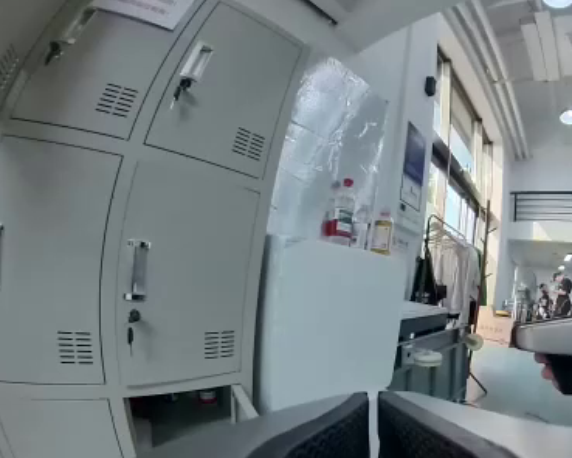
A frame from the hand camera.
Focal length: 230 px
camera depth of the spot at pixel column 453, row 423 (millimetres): 48
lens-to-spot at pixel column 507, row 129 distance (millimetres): 3884
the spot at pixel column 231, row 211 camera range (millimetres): 545
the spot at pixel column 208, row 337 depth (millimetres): 488
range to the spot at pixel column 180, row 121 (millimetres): 500
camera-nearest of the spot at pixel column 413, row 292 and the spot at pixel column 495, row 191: spot at pixel column 413, row 292
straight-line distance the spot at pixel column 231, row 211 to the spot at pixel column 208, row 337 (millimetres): 274
